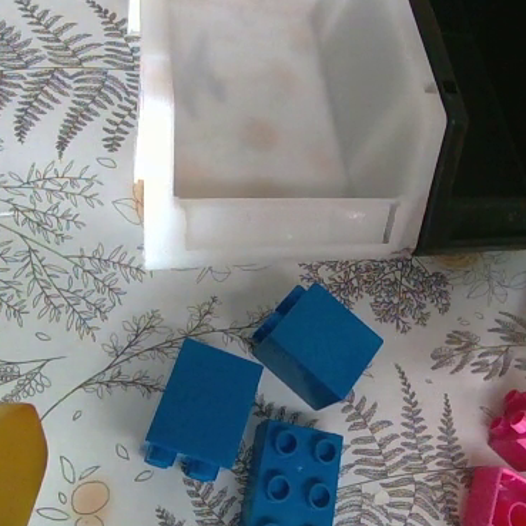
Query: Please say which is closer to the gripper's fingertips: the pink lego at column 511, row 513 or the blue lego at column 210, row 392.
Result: blue lego
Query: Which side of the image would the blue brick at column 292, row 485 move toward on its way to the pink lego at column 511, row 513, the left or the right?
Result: right
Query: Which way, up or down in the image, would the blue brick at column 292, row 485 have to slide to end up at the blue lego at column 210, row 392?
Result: up
